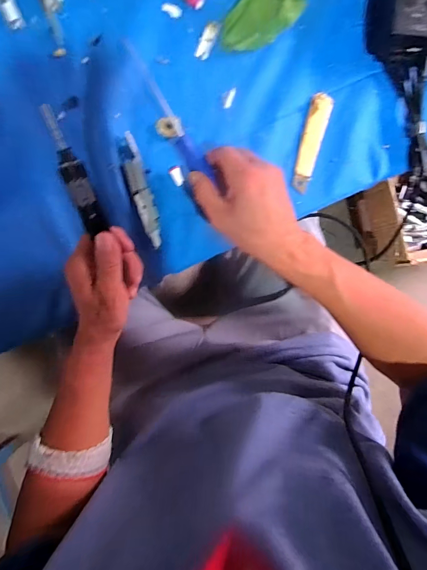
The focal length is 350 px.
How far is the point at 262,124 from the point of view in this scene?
395 mm

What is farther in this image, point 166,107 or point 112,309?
point 166,107

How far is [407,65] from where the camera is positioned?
395 millimetres

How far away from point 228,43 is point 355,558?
18.58 inches

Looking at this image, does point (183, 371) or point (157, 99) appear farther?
point (183, 371)

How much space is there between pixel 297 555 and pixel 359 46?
487 mm

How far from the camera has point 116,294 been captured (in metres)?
0.338

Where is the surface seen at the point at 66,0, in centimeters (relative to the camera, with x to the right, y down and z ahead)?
(-15.8, -30.6, 37.4)

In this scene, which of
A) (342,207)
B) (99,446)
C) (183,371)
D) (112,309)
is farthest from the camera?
(342,207)

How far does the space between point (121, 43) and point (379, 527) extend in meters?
0.494

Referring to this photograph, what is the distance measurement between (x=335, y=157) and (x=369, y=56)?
0.121m

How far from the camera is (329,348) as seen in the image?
47.9 centimetres

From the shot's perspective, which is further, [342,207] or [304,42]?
[342,207]

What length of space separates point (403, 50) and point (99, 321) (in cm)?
43.4

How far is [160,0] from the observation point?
382mm

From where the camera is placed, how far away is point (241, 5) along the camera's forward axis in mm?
372

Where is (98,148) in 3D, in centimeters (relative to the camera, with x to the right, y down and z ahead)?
(-12.7, -15.1, 38.5)

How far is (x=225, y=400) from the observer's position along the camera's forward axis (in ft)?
1.377

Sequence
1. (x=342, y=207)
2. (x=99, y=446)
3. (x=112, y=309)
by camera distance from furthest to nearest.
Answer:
(x=342, y=207) > (x=99, y=446) > (x=112, y=309)

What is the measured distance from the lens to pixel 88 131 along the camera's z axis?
1.271 ft

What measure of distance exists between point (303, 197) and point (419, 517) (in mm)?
315

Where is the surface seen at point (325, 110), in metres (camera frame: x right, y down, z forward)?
(0.127, -0.198, 0.395)

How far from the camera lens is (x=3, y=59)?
37.5 centimetres
